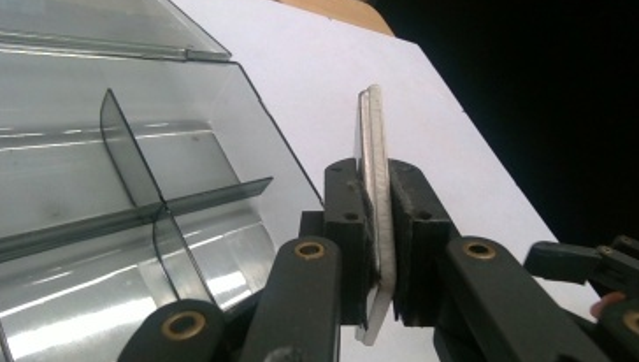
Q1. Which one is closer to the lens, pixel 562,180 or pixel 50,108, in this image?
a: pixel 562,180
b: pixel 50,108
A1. b

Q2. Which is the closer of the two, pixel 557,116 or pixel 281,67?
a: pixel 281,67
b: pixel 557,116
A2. a

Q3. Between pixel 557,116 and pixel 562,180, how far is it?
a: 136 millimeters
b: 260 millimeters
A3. a

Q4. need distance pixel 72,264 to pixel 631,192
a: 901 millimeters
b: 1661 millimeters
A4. a

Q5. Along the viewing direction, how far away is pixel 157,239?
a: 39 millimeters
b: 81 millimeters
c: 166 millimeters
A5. c

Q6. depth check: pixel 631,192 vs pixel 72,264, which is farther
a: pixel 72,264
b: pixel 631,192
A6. b

